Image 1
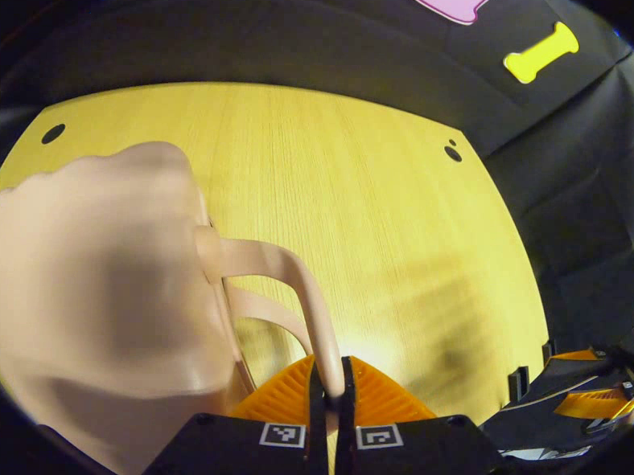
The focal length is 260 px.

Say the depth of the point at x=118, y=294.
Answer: 9.7 centimeters
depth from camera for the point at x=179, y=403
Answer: 8.9 centimeters
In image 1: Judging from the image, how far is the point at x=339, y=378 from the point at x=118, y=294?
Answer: 11.4 centimeters
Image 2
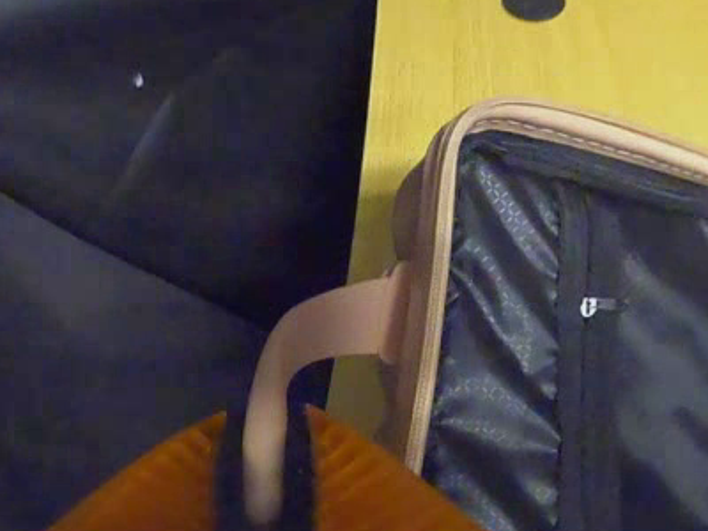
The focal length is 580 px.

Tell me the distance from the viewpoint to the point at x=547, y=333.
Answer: 22.9 centimeters
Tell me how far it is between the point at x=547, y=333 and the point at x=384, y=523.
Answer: 15.3 centimeters
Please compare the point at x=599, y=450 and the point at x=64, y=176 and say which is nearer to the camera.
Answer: The point at x=599, y=450
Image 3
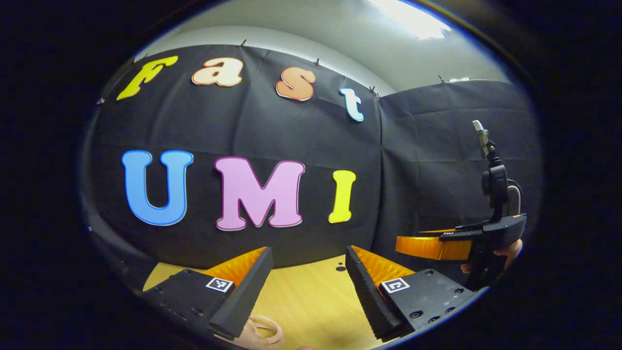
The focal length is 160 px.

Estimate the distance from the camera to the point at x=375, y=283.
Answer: 7.6 centimeters
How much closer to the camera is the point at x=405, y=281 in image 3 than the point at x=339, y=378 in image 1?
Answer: 3.1 centimeters
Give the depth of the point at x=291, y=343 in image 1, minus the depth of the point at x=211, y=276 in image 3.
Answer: 17.0 centimeters
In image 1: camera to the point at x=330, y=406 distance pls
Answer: 8.4 centimeters
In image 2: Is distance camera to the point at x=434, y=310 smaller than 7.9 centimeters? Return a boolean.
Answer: False
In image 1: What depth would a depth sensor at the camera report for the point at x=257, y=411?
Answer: 7.4 centimeters
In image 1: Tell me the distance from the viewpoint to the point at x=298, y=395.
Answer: 8.7 centimeters
